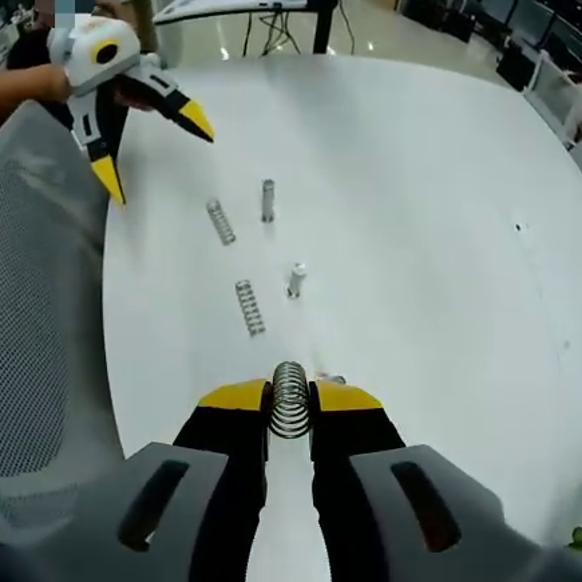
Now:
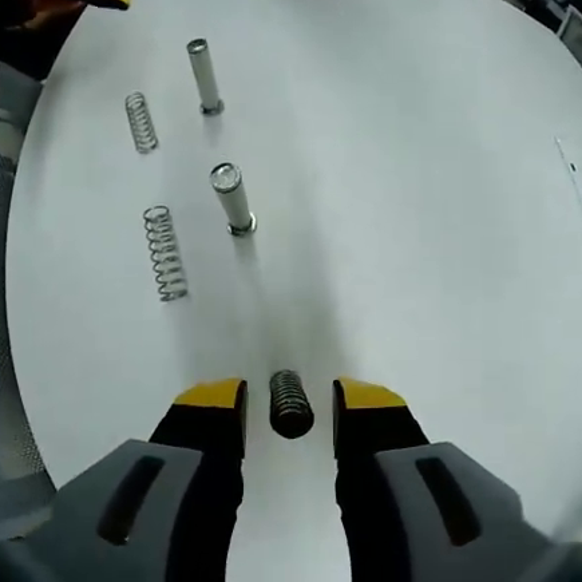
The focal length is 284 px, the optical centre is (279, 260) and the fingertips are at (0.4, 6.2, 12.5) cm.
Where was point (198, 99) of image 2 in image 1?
[260, 211]
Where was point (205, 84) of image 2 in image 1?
[266, 203]
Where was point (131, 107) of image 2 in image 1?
[211, 208]
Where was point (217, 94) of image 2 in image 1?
[271, 208]
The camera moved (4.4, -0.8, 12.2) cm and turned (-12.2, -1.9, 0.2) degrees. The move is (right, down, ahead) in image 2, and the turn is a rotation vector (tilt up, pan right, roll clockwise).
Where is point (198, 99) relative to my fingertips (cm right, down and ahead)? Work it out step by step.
Same point in image 1: (260, 211)
Lens distortion: too large to triangulate
Estimated depth ≈ 17.6 cm
Right of the camera ≈ -5.8 cm
Down from the camera ≈ -11.7 cm
Offset = (right, down, depth) − fingertips = (-5.8, -11.7, 17.6) − (0.4, 6.2, 12.5) = (-6.2, -17.9, 5.1) cm
If I closed now, would that point be between the fingertips? no
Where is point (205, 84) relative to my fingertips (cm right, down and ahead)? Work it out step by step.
Same point in image 1: (266, 203)
Lens distortion: too large to triangulate
Estimated depth ≈ 14.7 cm
Right of the camera ≈ -4.6 cm
Down from the camera ≈ -10.9 cm
Offset = (right, down, depth) − fingertips = (-4.6, -10.9, 14.7) − (0.4, 6.2, 12.5) = (-5.0, -17.1, 2.2) cm
If I closed now, would that point be between the fingertips? no
